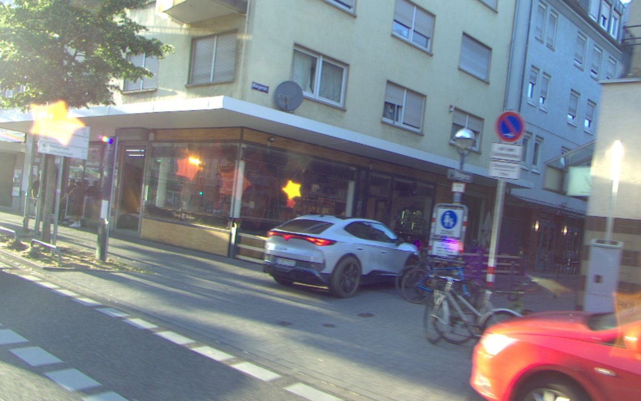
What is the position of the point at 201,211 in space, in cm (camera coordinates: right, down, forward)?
(-449, 42, 1732)

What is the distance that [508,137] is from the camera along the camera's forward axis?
588 centimetres

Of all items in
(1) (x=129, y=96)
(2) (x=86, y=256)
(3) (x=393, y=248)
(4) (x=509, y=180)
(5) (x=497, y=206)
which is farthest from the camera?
(5) (x=497, y=206)

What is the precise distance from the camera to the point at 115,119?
1454 cm

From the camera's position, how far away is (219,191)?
60.7ft

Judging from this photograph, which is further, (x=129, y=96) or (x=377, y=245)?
(x=129, y=96)

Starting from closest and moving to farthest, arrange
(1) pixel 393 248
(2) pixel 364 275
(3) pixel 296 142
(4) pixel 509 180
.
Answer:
(4) pixel 509 180, (2) pixel 364 275, (1) pixel 393 248, (3) pixel 296 142

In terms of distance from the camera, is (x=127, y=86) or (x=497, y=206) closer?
(x=127, y=86)

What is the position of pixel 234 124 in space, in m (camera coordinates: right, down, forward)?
(-2.37, -2.01, 12.82)

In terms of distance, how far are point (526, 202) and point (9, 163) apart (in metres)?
26.8

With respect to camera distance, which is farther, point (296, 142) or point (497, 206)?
point (497, 206)

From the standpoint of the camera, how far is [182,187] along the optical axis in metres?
16.9

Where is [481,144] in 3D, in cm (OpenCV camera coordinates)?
(725, -241, 1984)

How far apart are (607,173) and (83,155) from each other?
11021 mm

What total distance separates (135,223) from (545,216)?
23104 mm

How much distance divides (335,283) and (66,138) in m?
7.02

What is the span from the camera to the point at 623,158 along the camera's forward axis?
715 centimetres

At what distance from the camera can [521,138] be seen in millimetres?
5885

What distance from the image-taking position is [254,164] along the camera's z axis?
46.1ft

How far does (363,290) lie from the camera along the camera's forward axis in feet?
33.0

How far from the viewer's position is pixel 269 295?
28.4 feet

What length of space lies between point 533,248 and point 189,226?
17830mm

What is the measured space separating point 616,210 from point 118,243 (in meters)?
13.3
